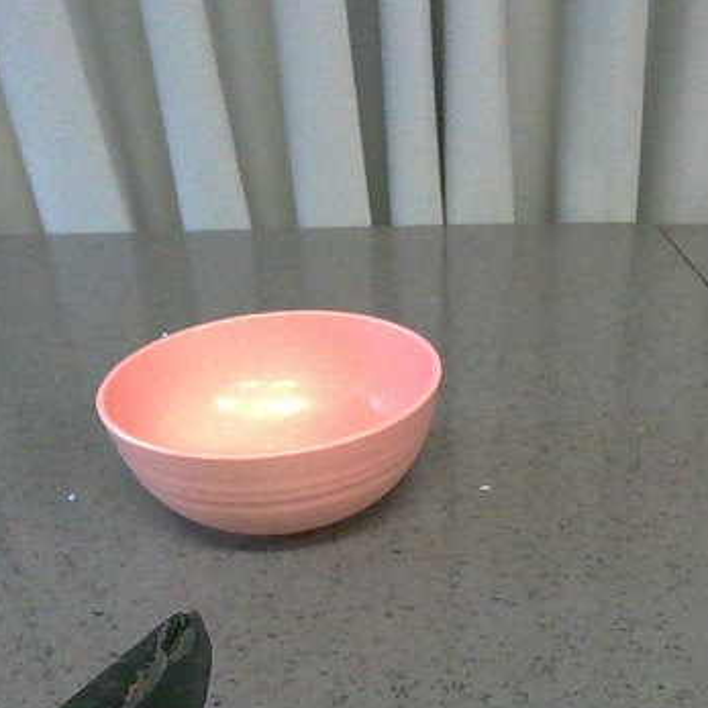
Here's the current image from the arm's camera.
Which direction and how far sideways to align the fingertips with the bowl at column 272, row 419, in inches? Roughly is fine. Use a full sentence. The side offset from the fingertips to the bowl at column 272, row 419 works out to 4 in left.
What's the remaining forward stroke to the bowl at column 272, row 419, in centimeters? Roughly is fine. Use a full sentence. Looking down the gripper's axis, the fingertips are behind the bowl at column 272, row 419 by 26 cm.
